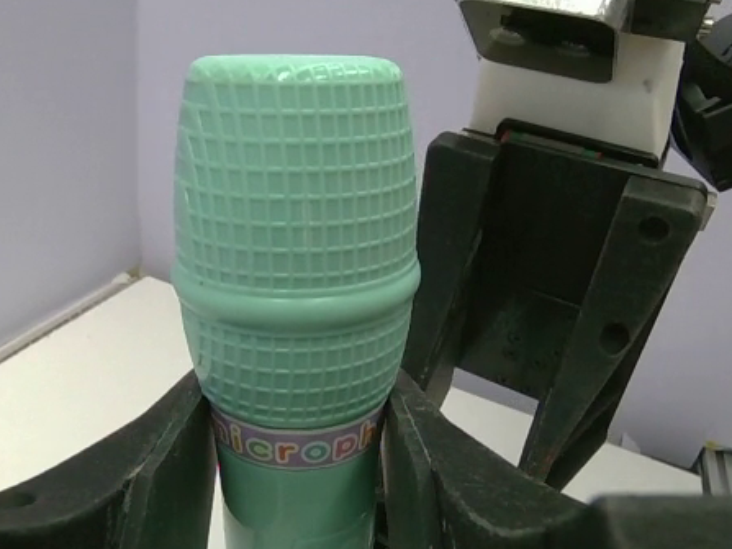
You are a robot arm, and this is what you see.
<question>I'm checking: the spot at pixel <120, 281> further than 400 mm from the camera? (yes/no)</question>
<answer>Yes</answer>
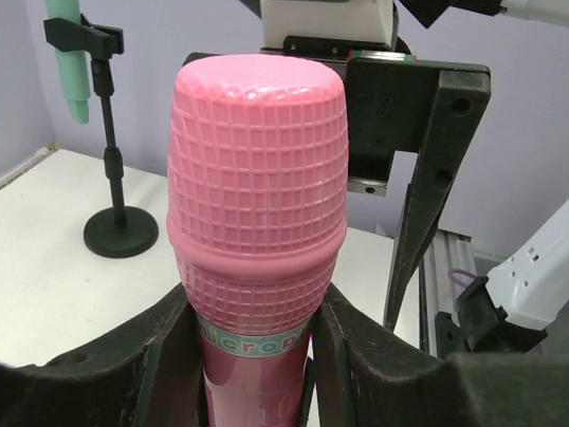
<question>I'm checking: the spot at pixel <41, 124> further than 1000 mm from the camera? (yes/no)</question>
<answer>No</answer>
